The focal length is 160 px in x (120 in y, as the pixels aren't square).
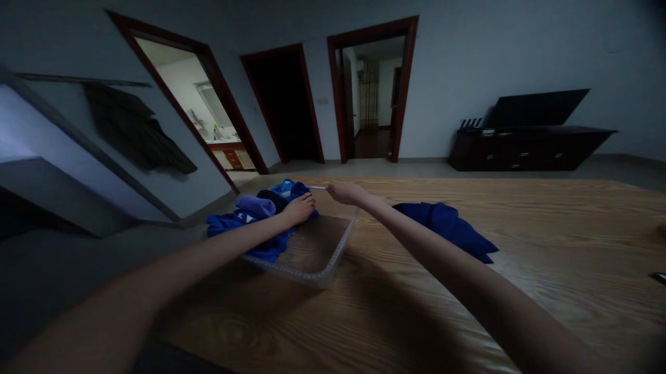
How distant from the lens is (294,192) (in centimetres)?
48.3

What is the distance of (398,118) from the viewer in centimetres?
216.5

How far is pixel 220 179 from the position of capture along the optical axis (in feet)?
6.793

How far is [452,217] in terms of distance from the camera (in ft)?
1.337

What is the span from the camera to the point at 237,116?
2.227 meters

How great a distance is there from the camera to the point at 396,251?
407mm

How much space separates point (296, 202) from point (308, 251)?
0.579 ft

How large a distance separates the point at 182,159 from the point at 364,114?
6028 millimetres

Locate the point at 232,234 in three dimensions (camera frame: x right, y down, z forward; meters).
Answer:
(-0.173, 0.116, 0.285)

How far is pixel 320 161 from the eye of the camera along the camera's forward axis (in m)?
3.001

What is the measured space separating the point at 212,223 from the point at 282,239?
17.9cm

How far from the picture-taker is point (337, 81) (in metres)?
2.039

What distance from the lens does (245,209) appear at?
0.385 meters

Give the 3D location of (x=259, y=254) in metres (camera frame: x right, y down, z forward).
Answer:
(-0.156, 0.204, 0.356)

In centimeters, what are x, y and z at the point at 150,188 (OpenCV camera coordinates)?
(-162.8, 2.9, 145.0)

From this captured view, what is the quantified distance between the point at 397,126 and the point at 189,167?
261.0cm

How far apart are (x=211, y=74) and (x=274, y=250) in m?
2.651
